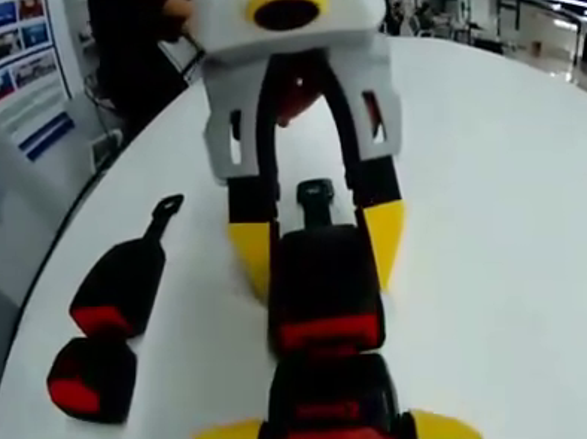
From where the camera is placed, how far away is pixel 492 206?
0.21 m

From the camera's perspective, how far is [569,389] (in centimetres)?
9.1

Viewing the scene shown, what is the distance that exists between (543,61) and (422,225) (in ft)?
19.90

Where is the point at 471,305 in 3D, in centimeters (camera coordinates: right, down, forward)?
(9.6, 4.4, 14.5)

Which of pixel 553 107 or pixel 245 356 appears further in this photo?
pixel 553 107

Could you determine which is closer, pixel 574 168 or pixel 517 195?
pixel 517 195

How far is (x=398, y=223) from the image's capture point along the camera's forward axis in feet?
0.49

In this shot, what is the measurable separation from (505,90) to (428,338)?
0.61m

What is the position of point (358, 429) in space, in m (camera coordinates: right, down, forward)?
(0.021, 0.069, 0.086)

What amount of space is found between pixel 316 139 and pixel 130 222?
0.21 metres

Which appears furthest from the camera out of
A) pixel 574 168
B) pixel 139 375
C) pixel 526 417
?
pixel 574 168

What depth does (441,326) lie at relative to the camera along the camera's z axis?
13.9cm

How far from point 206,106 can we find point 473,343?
0.60 metres

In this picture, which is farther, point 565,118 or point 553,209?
point 565,118

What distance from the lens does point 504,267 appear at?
0.16 m

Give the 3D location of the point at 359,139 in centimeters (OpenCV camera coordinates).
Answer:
(3.0, -3.9, 14.4)

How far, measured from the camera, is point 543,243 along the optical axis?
17.0 cm

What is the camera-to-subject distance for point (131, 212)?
295mm

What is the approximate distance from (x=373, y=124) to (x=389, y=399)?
4.76 inches

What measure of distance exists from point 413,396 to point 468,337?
4.4 centimetres

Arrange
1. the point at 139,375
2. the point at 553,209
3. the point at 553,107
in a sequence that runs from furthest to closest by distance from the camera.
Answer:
the point at 553,107 → the point at 553,209 → the point at 139,375

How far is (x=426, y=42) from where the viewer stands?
3.826 feet

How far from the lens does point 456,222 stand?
0.20 m
